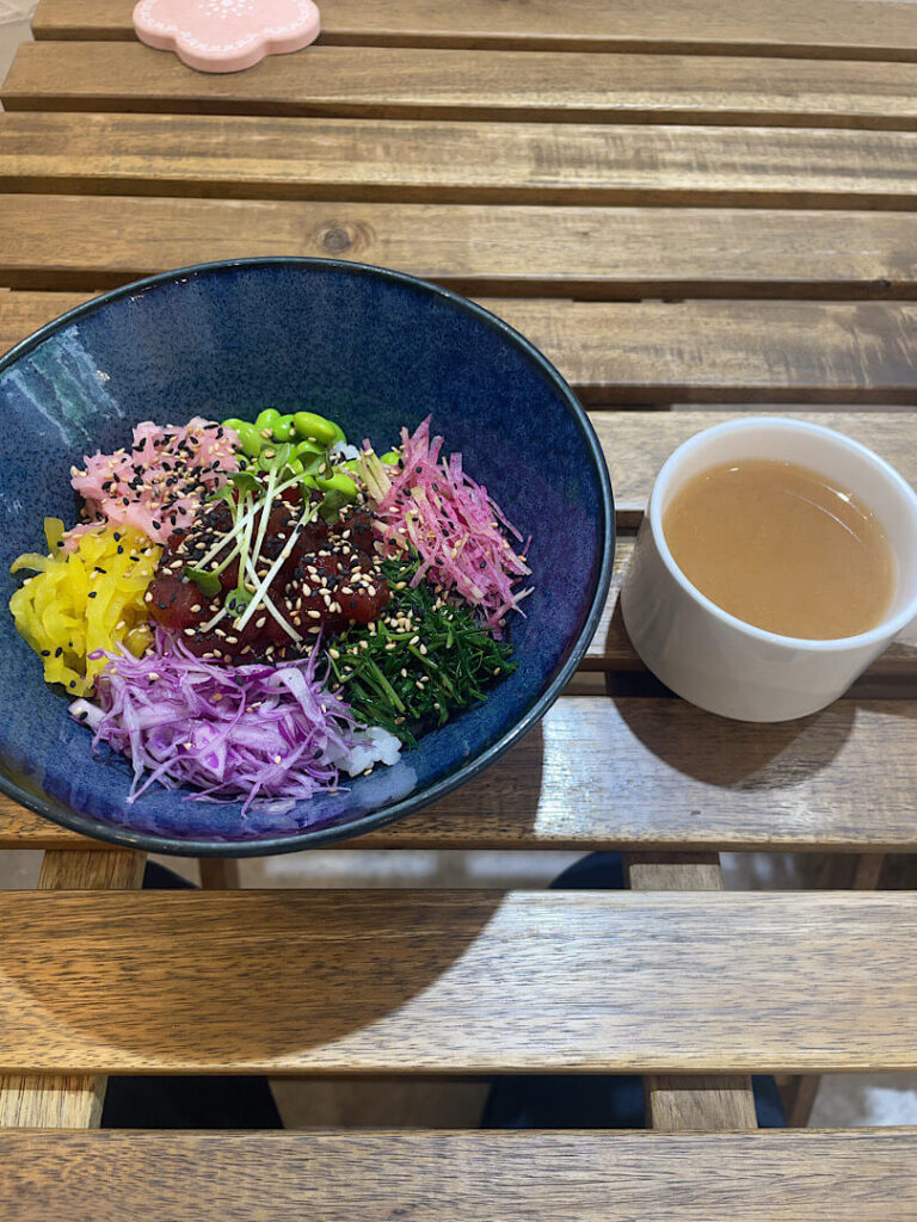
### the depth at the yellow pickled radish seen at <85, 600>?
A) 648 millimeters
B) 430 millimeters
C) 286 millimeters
B

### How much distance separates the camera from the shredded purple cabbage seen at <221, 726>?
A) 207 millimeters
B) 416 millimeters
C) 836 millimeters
B

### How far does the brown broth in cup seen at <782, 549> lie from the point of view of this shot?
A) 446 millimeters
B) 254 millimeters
A

